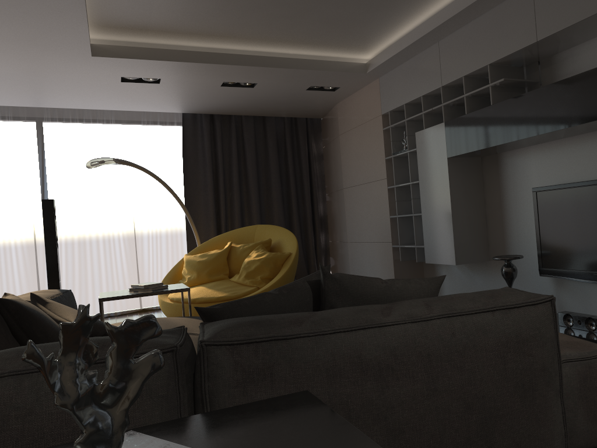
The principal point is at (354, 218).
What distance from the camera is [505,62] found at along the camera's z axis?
4.00m

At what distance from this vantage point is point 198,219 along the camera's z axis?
671 centimetres

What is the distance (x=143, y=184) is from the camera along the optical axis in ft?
22.0

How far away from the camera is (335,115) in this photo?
22.2 feet

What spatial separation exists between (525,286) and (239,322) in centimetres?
345

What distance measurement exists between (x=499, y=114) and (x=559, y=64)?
0.57 m

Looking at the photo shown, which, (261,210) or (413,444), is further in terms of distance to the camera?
(261,210)

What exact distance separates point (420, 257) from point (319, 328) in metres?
3.87

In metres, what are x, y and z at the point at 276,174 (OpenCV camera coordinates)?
(-1.10, -0.62, 7.21)

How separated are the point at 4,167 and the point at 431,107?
492cm

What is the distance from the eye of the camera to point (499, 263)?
4.62 m

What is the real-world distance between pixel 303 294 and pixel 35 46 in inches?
142

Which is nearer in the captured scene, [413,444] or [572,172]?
[413,444]

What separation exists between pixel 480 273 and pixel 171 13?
3484mm

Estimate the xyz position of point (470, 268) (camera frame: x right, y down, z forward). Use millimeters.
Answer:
(1127, 484, 4992)

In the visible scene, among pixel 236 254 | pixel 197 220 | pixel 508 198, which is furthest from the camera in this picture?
pixel 197 220

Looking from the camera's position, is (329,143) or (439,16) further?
(329,143)

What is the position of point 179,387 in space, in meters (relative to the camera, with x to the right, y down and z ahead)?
(-0.43, 0.41, 1.26)

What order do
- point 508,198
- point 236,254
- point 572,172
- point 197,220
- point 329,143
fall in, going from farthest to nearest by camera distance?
point 329,143
point 197,220
point 236,254
point 508,198
point 572,172

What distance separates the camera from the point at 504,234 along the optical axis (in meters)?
4.54

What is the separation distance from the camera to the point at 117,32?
4.30 m

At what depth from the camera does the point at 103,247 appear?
645 cm

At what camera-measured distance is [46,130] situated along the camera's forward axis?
6137 millimetres
